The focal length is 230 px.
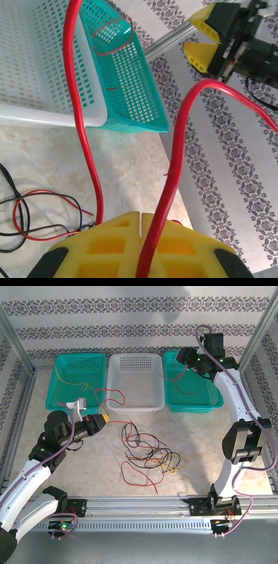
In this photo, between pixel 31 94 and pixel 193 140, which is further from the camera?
pixel 193 140

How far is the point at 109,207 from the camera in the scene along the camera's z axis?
45.7 cm

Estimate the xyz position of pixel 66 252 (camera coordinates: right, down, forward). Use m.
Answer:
(-0.020, 0.031, 0.061)

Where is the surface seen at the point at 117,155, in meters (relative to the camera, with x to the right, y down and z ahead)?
(-0.051, 0.040, 0.550)

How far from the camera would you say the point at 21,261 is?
0.936ft

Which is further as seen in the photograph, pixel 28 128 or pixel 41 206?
pixel 28 128

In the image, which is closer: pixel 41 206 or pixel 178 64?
pixel 41 206

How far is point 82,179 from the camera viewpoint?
0.425m

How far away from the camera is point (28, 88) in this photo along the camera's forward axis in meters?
0.394

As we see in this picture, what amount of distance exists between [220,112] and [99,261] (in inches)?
30.57

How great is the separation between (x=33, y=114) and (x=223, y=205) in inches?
27.03

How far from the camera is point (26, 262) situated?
290 millimetres

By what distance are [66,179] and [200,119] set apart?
55.4 centimetres

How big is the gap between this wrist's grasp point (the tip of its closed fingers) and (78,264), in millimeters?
39

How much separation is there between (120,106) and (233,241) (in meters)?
0.567

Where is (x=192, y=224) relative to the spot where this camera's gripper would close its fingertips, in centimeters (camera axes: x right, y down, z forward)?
(19.0, 26.8, 71.1)

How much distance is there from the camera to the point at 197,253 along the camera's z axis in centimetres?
6.3

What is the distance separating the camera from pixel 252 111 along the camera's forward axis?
28.36 inches

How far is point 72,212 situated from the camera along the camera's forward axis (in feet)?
1.244

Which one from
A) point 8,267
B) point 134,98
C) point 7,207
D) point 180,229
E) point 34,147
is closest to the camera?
point 180,229

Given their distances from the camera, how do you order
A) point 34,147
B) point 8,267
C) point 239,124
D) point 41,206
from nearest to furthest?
point 8,267, point 41,206, point 34,147, point 239,124

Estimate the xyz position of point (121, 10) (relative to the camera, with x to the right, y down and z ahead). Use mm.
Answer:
(-51, -382, 673)

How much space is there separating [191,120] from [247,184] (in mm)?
281

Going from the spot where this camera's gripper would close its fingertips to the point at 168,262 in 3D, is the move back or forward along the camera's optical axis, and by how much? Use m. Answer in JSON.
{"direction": "back", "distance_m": 0.035}

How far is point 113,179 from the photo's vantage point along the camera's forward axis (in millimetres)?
502

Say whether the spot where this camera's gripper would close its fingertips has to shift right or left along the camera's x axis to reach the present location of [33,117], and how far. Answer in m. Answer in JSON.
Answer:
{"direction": "left", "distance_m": 0.120}

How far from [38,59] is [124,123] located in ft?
0.678
